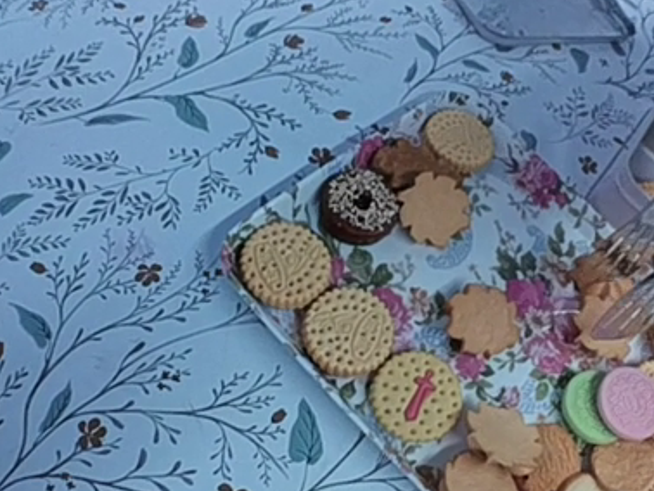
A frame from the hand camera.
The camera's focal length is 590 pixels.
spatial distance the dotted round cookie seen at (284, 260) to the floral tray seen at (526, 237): 155 mm
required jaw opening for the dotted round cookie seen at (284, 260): 48 mm
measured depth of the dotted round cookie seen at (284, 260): 307 mm
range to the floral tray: 367 mm
